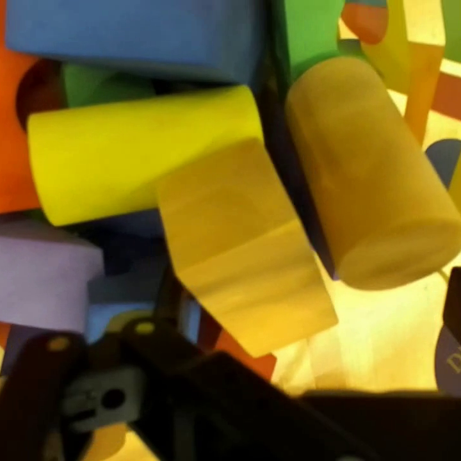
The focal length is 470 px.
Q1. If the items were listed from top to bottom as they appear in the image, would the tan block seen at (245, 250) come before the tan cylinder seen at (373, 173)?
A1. no

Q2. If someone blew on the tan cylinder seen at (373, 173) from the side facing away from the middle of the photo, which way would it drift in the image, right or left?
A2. left

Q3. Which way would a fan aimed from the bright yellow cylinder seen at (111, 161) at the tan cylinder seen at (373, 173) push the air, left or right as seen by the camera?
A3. right

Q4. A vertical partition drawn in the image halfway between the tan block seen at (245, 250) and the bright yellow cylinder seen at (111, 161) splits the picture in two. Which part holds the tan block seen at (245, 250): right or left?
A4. right

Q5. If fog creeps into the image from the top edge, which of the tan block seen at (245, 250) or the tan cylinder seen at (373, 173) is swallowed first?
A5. the tan cylinder

